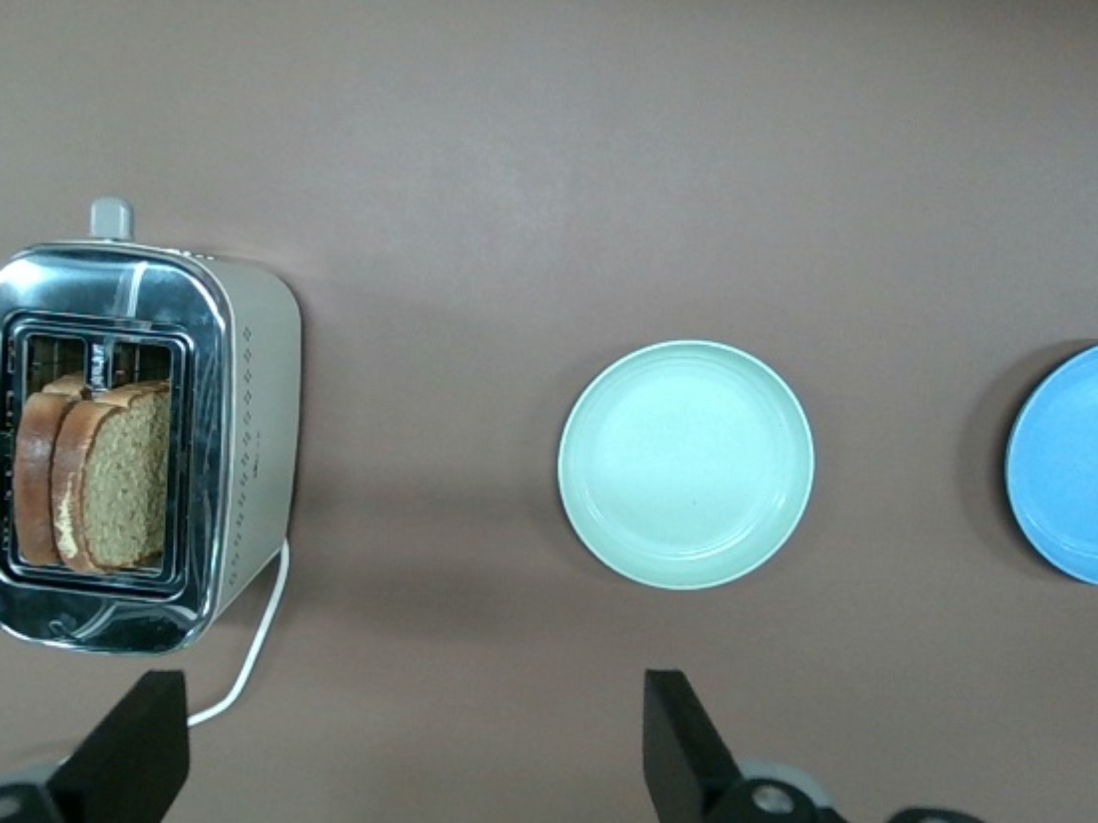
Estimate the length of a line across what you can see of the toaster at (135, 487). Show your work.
Physical size ~ 24.6 cm
Edges: (129, 651), (144, 245)
Apparent size = sqrt((144 - 129)**2 + (651 - 245)**2) = 406 px
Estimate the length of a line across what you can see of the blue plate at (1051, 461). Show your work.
Physical size ~ 14.9 cm
Edges: (1052, 375), (1052, 562)
Apparent size = 562 - 375 = 187 px
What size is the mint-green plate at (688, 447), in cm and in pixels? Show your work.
Physical size ~ 19.9 cm
Edges: (558, 465), (814, 465)
Apparent size = 814 - 558 = 256 px
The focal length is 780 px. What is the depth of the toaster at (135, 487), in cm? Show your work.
Depth = focal length * physical size / apparent size = 780 * 24.6 / 406 = 47.3 cm
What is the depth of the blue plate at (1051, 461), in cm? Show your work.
Depth = focal length * physical size / apparent size = 780 * 14.9 / 187 = 62.1 cm
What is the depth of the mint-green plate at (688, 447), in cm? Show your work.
Depth = focal length * physical size / apparent size = 780 * 19.9 / 256 = 60.6 cm
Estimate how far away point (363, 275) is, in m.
0.620
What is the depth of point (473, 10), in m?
0.595
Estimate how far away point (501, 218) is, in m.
0.611
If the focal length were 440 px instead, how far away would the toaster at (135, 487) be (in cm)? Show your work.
Depth = focal length * physical size / apparent size = 440 * 24.6 / 406 = 26.7 cm
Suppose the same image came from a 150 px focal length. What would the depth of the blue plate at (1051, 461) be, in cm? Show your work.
Depth = focal length * physical size / apparent size = 150 * 14.9 / 187 = 12.0 cm
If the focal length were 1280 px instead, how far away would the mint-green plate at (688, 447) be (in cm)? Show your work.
Depth = focal length * physical size / apparent size = 1280 * 19.9 / 256 = 99.5 cm
